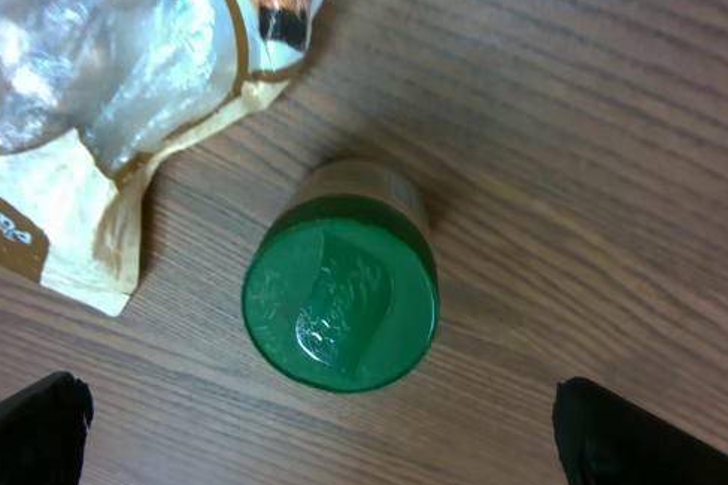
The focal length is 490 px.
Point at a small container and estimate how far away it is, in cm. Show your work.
Location: (340, 287)
Edges: (266, 236), (438, 322)
Size in pixels = √((438 − 266)² + (322 − 236)²) = 192 px
Actual size ≈ 6.1 cm
Distance from the camera = focal length × actual size ÷ size in pixels = 490 × 6.1 ÷ 192 = 15.6 cm
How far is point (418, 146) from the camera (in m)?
0.220
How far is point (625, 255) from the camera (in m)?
0.225
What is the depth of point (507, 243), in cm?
23.0
